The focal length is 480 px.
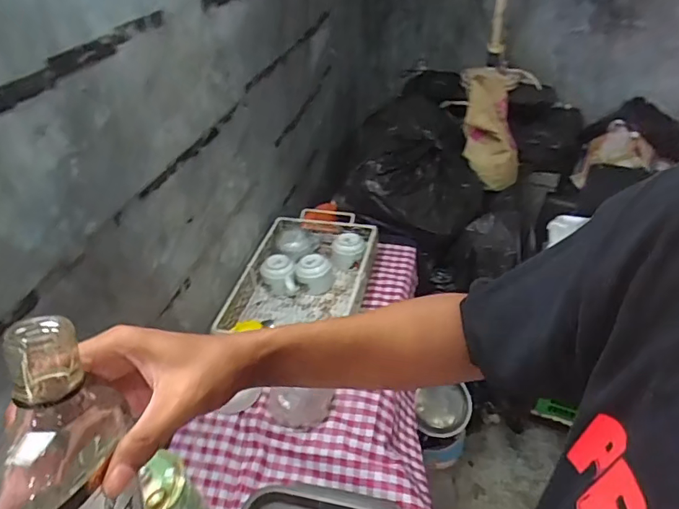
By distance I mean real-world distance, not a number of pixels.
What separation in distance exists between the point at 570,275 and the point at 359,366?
16.6 centimetres

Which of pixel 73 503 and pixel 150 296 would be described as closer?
pixel 73 503

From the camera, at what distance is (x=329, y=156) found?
54.50 inches

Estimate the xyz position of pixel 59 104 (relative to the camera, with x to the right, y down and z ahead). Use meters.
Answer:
(-0.310, -0.166, 0.513)

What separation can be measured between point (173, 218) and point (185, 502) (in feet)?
1.380

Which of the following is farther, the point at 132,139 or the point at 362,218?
the point at 362,218

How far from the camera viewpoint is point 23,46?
18.02 inches

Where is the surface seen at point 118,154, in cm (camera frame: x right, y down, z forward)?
(-29.6, -13.3, 62.3)

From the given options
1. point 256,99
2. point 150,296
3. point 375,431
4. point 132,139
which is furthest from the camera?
point 256,99

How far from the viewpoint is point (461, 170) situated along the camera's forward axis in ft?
4.655

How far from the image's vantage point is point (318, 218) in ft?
3.928

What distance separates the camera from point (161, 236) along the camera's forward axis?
74.2 cm

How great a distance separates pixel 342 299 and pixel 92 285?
0.584 metres

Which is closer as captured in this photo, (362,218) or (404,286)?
(404,286)

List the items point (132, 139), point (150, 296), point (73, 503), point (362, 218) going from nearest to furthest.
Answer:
point (73, 503)
point (132, 139)
point (150, 296)
point (362, 218)

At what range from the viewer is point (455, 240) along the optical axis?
1295 mm

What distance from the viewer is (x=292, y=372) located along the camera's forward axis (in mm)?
352

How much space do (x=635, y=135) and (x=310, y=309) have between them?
134.4cm

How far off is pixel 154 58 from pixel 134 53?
0.159ft

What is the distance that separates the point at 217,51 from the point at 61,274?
0.461 m

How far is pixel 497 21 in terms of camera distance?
5.357ft

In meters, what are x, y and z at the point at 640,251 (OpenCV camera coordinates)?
(0.152, -0.001, 0.249)

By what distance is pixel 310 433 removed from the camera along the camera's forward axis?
812 millimetres
